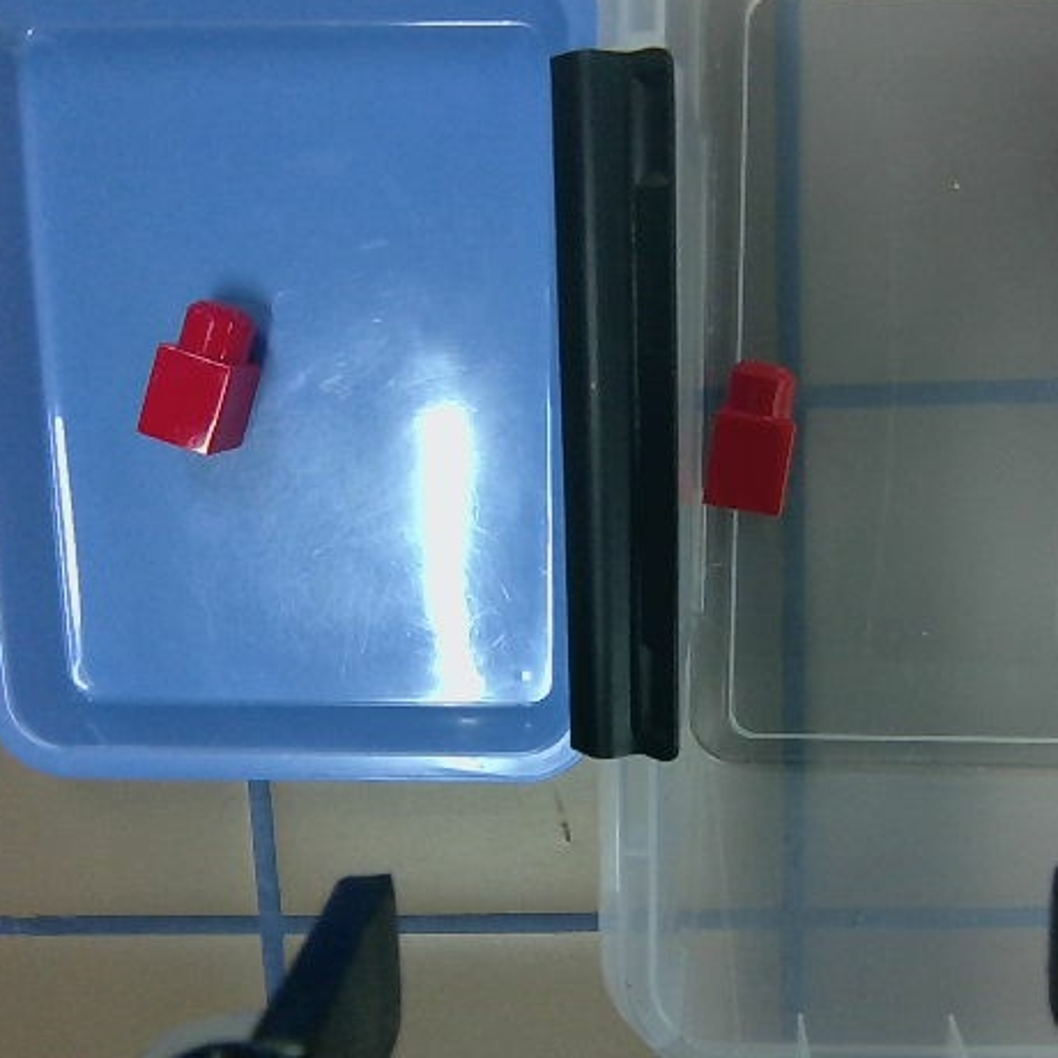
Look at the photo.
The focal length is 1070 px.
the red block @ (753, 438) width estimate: 31 mm
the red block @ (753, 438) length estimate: 57 mm
